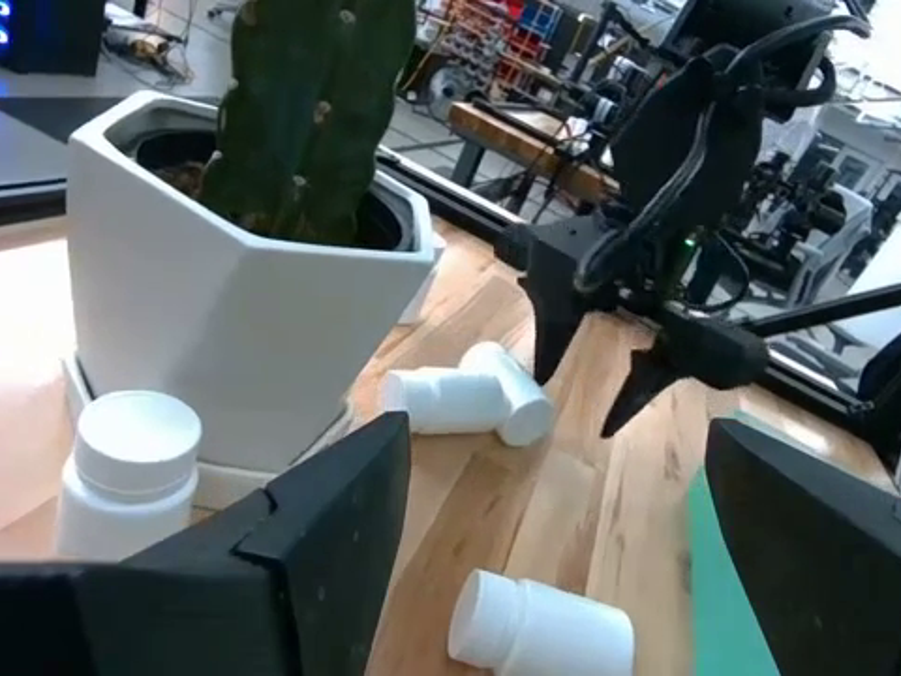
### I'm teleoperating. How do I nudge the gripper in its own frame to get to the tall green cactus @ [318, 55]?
left 76 millimeters / up 77 millimeters / forward 127 millimeters

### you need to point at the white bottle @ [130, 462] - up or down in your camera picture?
down

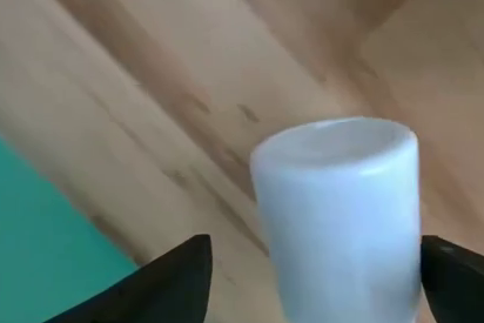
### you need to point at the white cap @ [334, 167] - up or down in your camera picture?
up

